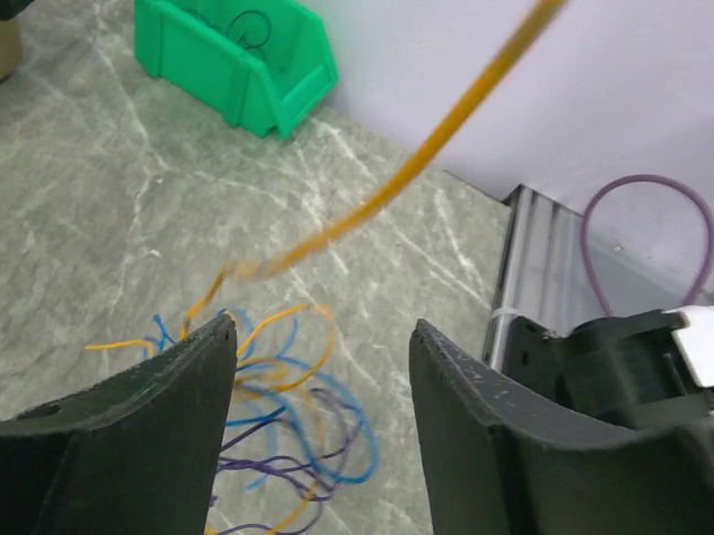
From the viewpoint of this photo, the spot at pixel column 577, row 44 is 440 millimeters away.
The estimated depth of the spot at pixel column 118, row 402 from the camera is 80 millimeters.
From the lens, the spot at pixel column 192, row 37 is about 408 millimeters away.
In this image, the depth of the spot at pixel column 269, row 428 is roughly 327 millimeters.
The straight-line distance between the spot at pixel column 136, row 47 and the spot at pixel column 192, row 37 is 77 millimeters.
The spot at pixel column 3, row 89 appears at a camera distance of 390 millimeters.
The spot at pixel column 269, row 428 and the spot at pixel column 529, row 74 are 404 millimeters apart.
